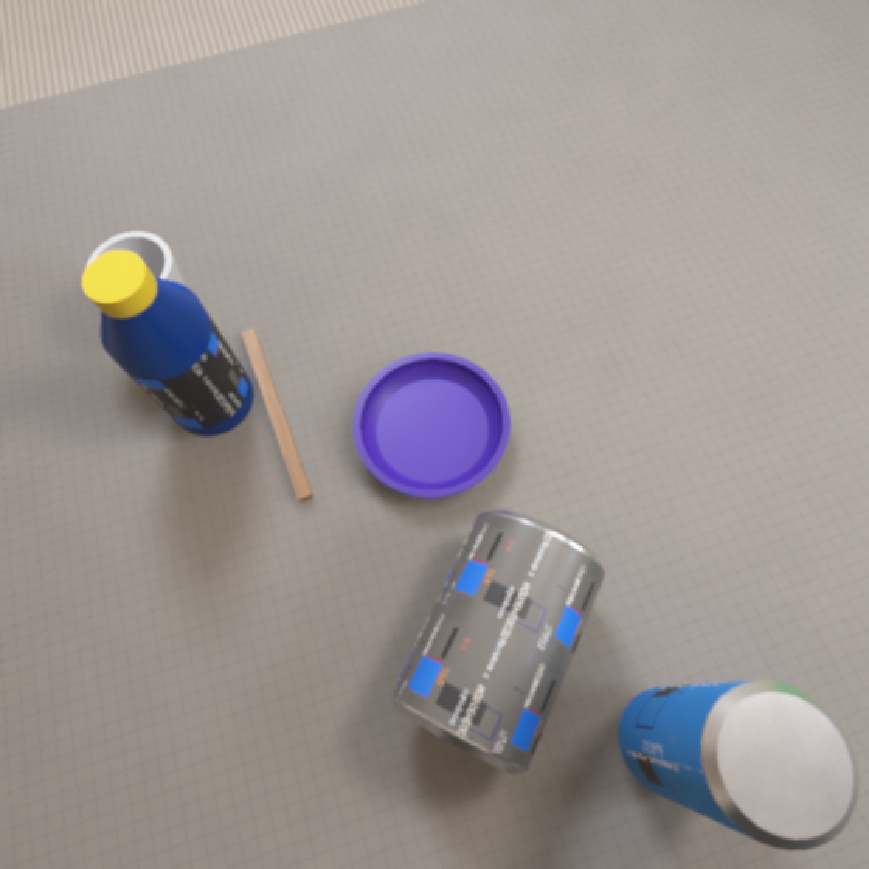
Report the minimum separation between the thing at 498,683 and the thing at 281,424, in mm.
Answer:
103 mm
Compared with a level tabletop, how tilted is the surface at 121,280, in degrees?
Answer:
0 deg
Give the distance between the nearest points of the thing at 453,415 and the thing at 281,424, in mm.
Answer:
37 mm
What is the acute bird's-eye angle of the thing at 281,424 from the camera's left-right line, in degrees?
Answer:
68 deg
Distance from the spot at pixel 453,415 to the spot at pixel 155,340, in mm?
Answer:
181 mm
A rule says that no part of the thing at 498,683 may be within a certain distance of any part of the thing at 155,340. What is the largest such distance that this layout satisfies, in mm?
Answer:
168 mm
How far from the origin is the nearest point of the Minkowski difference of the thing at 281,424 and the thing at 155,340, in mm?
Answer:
5 mm
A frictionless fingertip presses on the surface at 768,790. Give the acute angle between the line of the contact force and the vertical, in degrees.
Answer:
0 deg
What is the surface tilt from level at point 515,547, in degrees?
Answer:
17 deg
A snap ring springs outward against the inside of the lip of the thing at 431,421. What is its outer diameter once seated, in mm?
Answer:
89 mm
